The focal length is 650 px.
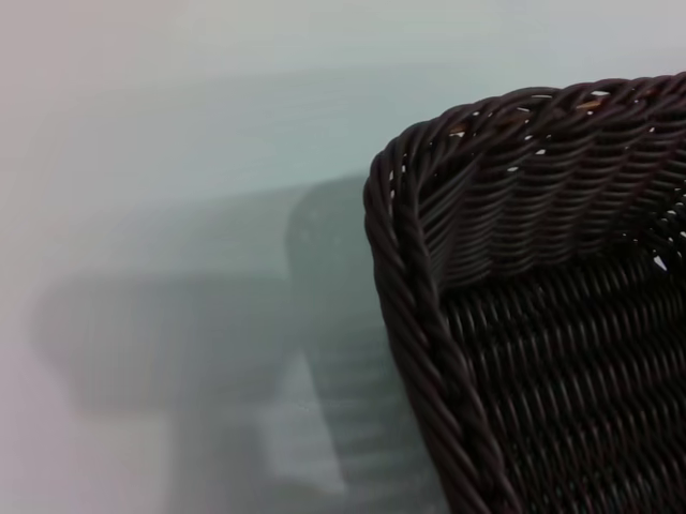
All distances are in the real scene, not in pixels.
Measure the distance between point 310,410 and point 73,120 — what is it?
0.18 m

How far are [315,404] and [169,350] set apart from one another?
68 mm

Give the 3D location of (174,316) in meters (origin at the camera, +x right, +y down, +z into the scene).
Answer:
(-0.073, 0.026, 0.295)

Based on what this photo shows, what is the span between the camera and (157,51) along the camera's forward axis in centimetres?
35.5

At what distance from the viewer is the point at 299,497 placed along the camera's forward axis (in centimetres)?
27.1

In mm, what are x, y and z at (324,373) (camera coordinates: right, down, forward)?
(-5, 52, 297)

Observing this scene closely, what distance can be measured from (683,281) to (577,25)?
0.20 metres

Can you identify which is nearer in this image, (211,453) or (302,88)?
(211,453)

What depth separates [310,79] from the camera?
0.37 meters

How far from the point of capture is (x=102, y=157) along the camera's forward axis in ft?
1.05

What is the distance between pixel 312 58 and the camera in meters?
0.38

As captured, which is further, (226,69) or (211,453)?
(226,69)

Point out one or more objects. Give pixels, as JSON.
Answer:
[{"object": "brown basket", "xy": [536, 322]}]

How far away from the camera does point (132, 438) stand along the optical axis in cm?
26.8

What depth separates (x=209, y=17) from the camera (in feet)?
1.23

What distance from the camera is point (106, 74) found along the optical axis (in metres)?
0.34

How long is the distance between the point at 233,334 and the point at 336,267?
6.1cm
